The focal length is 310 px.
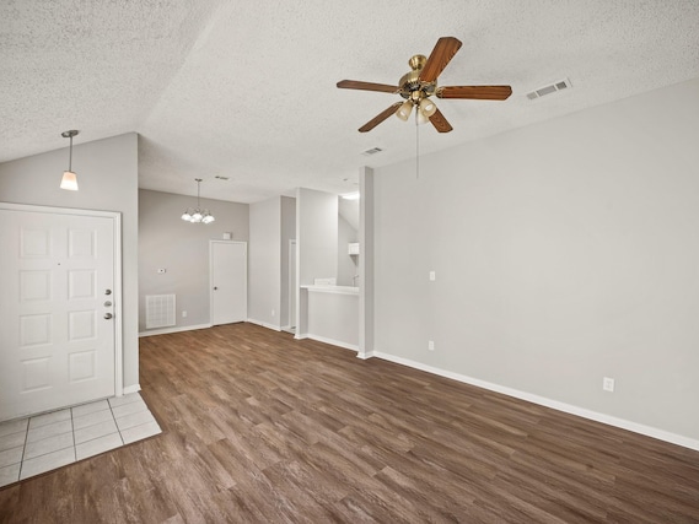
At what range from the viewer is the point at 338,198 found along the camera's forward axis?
698 centimetres

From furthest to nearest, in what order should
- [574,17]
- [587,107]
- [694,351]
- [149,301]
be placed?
[149,301], [587,107], [694,351], [574,17]

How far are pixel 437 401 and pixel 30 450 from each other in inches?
140

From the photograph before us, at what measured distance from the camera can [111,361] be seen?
3430 mm

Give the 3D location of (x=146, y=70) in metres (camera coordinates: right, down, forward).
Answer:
(-1.42, -1.34, 2.19)

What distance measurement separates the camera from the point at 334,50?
84.5 inches

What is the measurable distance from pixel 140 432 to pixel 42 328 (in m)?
1.49

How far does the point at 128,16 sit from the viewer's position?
1577 mm

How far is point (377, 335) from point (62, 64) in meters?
4.41

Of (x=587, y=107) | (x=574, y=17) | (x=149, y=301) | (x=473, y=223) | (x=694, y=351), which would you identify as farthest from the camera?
(x=149, y=301)

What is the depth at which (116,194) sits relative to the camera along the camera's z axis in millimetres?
3446

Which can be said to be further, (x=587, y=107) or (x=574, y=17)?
(x=587, y=107)

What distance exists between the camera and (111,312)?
3419 millimetres

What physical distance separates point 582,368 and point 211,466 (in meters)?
3.37

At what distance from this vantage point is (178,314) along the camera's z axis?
662 cm

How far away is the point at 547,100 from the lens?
2841mm

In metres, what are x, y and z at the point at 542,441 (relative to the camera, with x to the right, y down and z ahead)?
(1.60, 1.49, 2.63)

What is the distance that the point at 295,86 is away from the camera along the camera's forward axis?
8.45 feet

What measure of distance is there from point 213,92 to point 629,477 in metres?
4.28

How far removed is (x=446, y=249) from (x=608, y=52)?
2.36 m

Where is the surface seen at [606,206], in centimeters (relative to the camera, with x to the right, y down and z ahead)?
(236, -51, 292)

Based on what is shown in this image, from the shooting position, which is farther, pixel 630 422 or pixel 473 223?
pixel 473 223
